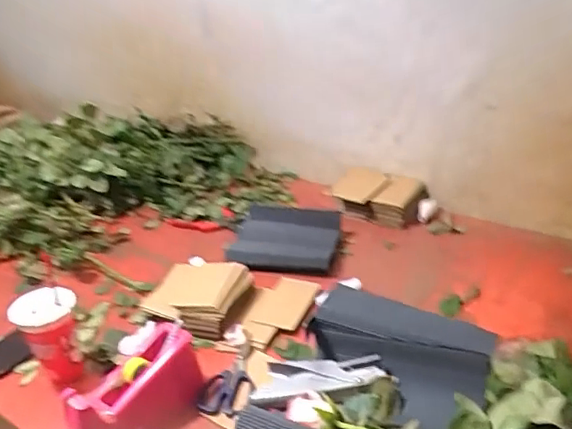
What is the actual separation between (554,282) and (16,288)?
1.02m

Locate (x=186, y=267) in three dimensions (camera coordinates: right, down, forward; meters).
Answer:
(-0.198, 0.105, 1.094)

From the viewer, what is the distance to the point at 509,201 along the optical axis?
1283 mm

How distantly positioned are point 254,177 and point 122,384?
0.88 metres

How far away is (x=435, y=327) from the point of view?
0.63 m

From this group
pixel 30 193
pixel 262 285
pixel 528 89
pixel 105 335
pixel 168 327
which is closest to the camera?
pixel 168 327

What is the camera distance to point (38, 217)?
120.5 cm

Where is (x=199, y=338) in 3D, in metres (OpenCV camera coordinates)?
(-0.145, 0.206, 0.912)

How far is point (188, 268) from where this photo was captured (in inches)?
42.84

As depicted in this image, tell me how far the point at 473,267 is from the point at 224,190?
2.170 feet

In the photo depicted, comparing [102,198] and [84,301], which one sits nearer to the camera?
[84,301]

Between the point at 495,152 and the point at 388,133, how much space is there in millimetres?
248

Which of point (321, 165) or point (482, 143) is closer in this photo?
point (482, 143)

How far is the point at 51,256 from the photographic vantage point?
114.1cm

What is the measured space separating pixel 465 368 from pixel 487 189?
0.78 m

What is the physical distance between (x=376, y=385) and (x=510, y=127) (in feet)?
2.70

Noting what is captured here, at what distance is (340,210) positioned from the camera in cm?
126.9

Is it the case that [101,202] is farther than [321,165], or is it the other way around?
[321,165]

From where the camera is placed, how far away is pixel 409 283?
3.706ft

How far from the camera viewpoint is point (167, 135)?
5.002 ft

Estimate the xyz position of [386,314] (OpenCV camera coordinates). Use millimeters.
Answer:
(124, 123, 673)

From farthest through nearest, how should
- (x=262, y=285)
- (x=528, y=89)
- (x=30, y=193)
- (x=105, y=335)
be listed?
1. (x=30, y=193)
2. (x=528, y=89)
3. (x=262, y=285)
4. (x=105, y=335)

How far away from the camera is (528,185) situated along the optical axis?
1.24 metres
